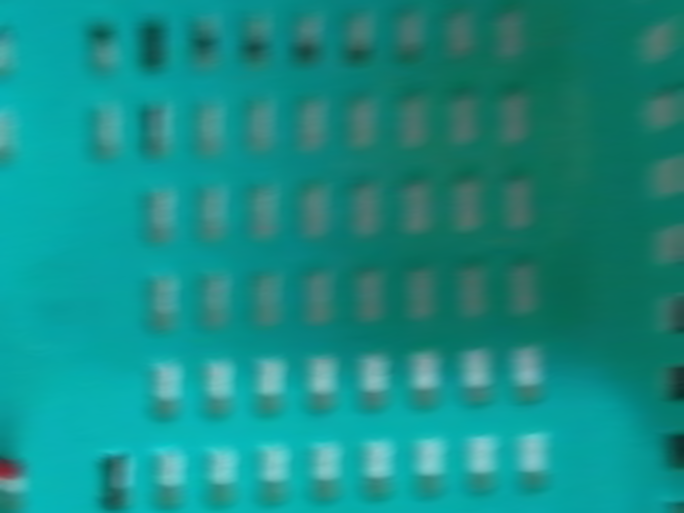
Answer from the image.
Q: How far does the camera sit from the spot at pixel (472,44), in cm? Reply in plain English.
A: The camera's distance to the spot at pixel (472,44) comes out to 14.4 centimeters.
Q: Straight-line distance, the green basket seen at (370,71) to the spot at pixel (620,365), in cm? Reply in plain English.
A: Measured point to point, the green basket seen at (370,71) and the spot at pixel (620,365) are 6.6 centimeters apart.
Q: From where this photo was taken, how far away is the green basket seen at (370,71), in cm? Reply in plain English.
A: The z-distance from the camera to the green basket seen at (370,71) is 14.5 centimeters.
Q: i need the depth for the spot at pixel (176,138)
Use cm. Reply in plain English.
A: The picture puts the spot at pixel (176,138) at a depth of 14.8 centimeters.
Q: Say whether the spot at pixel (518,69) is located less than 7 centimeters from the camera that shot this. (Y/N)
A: N.
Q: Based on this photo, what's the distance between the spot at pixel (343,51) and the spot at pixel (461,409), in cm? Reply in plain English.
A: Between the spot at pixel (343,51) and the spot at pixel (461,409), the distance is 6.6 centimeters.
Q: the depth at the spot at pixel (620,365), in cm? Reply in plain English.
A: In this image, the depth of the spot at pixel (620,365) is roughly 13.3 centimeters.
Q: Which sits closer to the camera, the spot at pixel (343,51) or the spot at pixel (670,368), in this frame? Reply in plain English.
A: Depth-wise, of the spot at pixel (343,51) and the spot at pixel (670,368), the nearer is the spot at pixel (670,368).
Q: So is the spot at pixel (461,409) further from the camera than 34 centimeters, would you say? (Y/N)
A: N.
